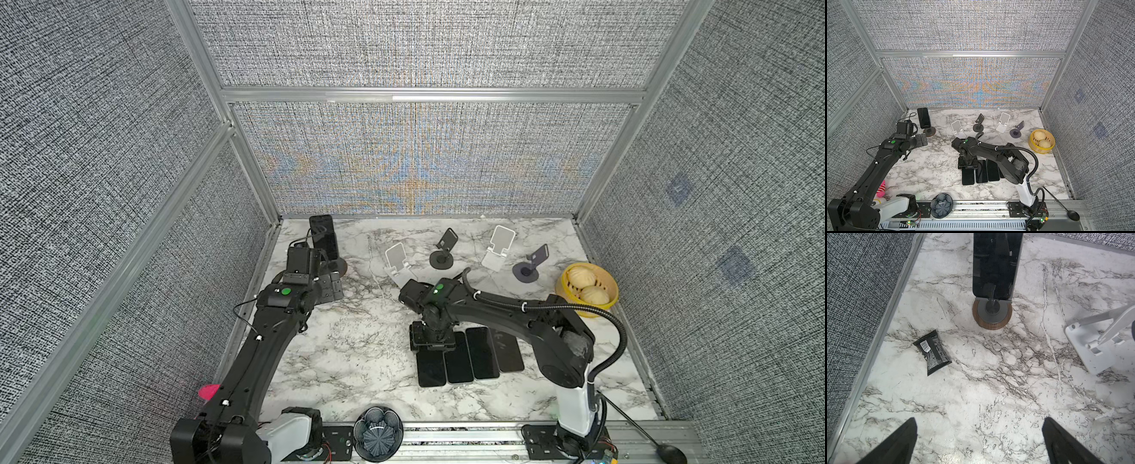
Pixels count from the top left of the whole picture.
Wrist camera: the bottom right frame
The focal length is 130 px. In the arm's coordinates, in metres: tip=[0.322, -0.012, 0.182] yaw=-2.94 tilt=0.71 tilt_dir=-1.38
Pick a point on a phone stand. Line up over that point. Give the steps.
Phone stand: pixel (992, 315)
Spot straight below the gripper: (976, 400)
Offset right in the image: about 0.038 m
Offset up in the image: about 0.174 m
Image right, in the arm's axes = (cos(yaw), sin(yaw)) = (cos(-2.94), sin(-2.94)) = (-0.980, -0.200)
Image up, in the arm's axes = (-sin(yaw), cos(yaw)) = (0.200, -0.980)
Move = offset right * image right + offset up * image up = 0.038 * (-0.980, -0.200) + 0.174 * (0.200, -0.980) = (-0.002, -0.178) m
Goal = tip + move = (0.322, -0.012) + (-0.002, -0.178) = (0.320, -0.190) m
Length of the move = sqrt((-0.002)^2 + (-0.178)^2) = 0.178 m
Lined up before moving (within 0.02 m)? 0.178 >= 0.02, so no
